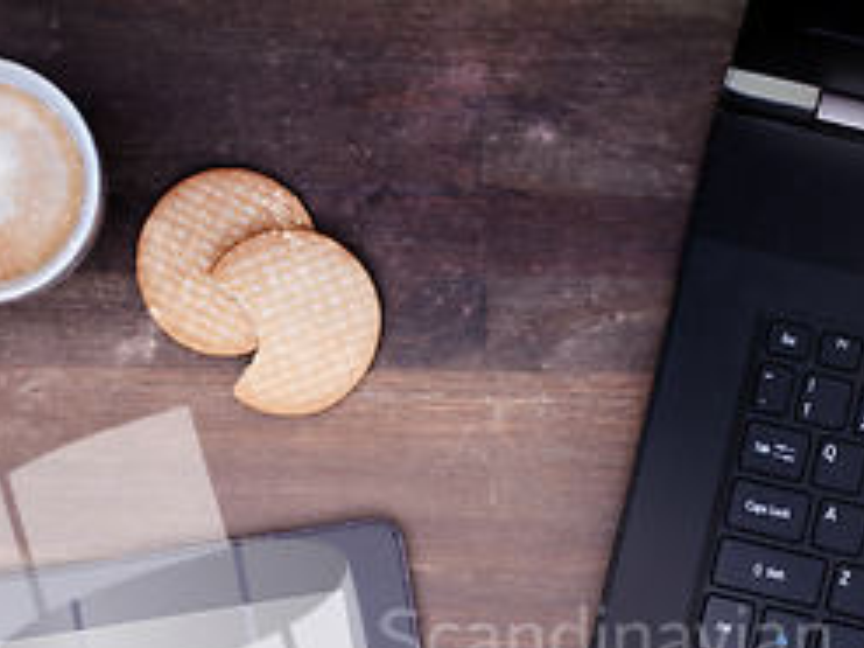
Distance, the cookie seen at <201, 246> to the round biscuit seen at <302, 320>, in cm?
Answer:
My estimate is 4.2 cm.
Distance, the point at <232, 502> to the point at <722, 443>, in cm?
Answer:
My estimate is 16.1 cm.
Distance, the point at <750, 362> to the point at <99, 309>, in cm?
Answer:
My estimate is 21.3 cm.
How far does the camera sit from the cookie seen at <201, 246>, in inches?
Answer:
28.9 in, roughly.
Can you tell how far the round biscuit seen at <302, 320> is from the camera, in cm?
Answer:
Maybe 72.5 cm.
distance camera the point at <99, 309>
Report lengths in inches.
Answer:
That's 29.3 in.
